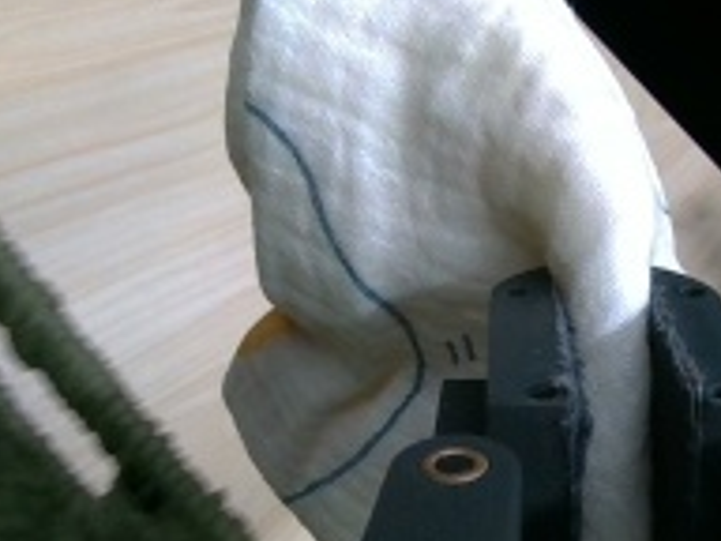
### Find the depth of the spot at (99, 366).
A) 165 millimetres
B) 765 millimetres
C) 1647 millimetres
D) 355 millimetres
A) 165 millimetres

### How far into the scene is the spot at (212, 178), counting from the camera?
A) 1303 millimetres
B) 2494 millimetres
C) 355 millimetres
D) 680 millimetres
C) 355 millimetres

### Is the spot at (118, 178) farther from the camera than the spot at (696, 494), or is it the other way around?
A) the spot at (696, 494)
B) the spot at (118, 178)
B) the spot at (118, 178)

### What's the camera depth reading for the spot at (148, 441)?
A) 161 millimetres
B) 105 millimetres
A) 161 millimetres

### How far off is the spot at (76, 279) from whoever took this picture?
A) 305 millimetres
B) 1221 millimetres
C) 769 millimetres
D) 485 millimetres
A) 305 millimetres

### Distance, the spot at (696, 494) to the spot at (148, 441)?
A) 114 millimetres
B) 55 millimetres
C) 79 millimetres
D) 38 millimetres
A) 114 millimetres

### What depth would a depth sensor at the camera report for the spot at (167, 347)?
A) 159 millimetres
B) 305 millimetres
B) 305 millimetres

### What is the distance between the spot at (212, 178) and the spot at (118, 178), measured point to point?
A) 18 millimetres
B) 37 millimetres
B) 37 millimetres

